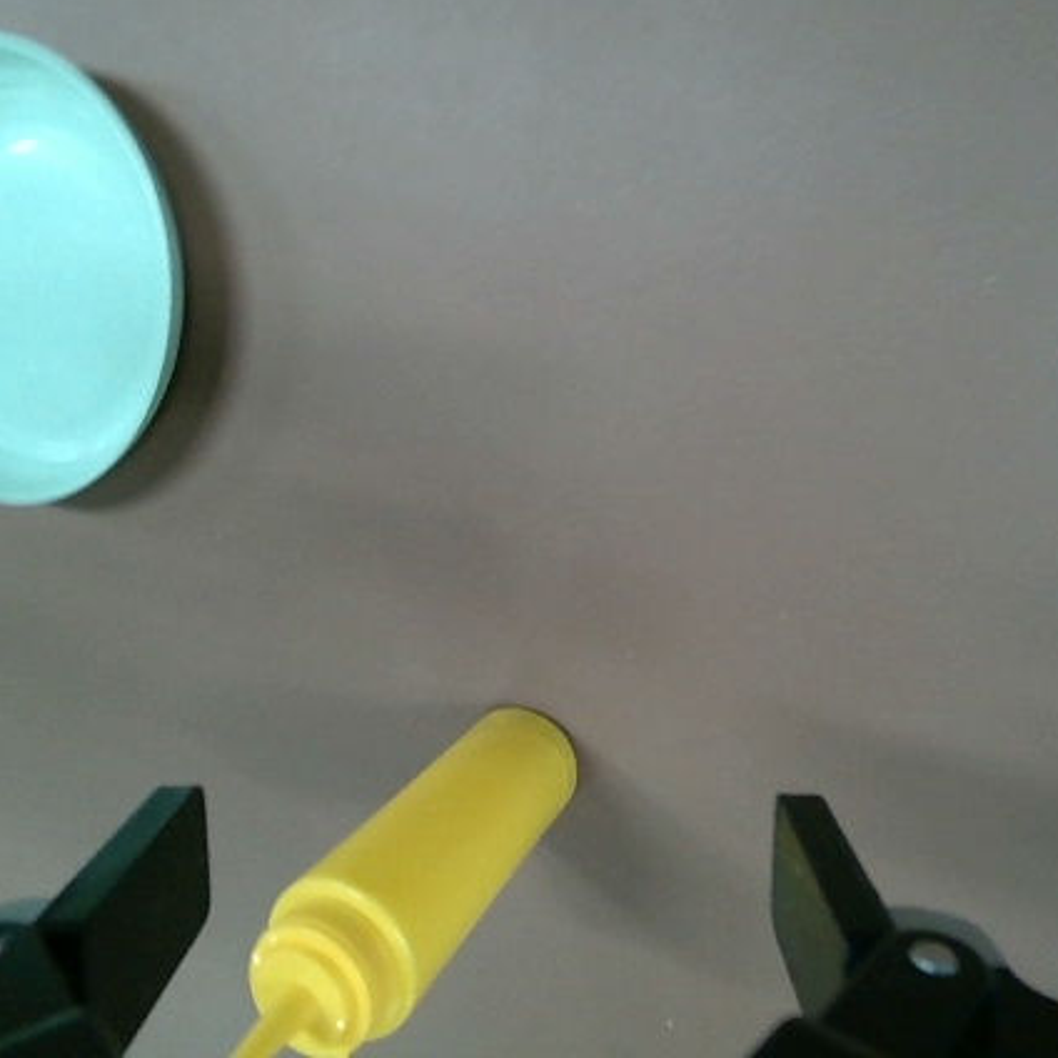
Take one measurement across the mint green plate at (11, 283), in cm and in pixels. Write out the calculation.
Physical size ≈ 19.8 cm
Edge pixels: (7, 36), (7, 502)
Size in the image = 502 − 36 = 466 px
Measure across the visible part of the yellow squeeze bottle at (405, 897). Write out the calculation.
Physical size ≈ 4.6 cm
Edge pixels: (336, 846), (463, 940)
Size in the image = √((463 − 336)² + (940 − 846)²) = 158 px
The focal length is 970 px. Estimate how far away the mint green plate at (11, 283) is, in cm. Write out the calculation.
Depth = focal length × physical size ÷ size in the image = 970 × 19.8 ÷ 466 = 41.2 cm
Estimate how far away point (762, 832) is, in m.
0.36
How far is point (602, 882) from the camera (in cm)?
38.3
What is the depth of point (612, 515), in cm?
35.8
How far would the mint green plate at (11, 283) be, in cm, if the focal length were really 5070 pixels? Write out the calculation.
Depth = focal length × physical size ÷ size in the image = 5070 × 19.8 ÷ 466 = 215.4 cm
